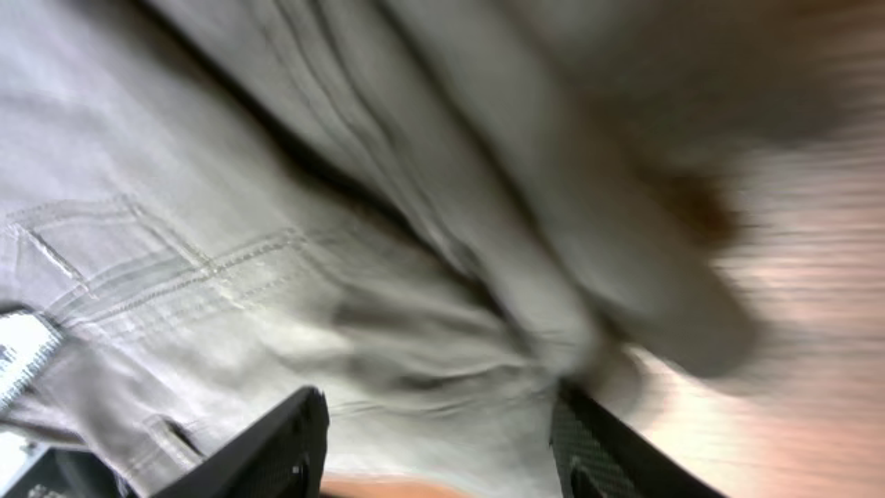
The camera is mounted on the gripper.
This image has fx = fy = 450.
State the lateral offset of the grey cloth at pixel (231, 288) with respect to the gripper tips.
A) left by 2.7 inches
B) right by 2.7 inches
A
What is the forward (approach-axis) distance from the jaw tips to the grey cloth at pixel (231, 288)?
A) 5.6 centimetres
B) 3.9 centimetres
A
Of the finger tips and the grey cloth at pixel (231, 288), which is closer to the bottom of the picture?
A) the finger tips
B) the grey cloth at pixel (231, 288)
A
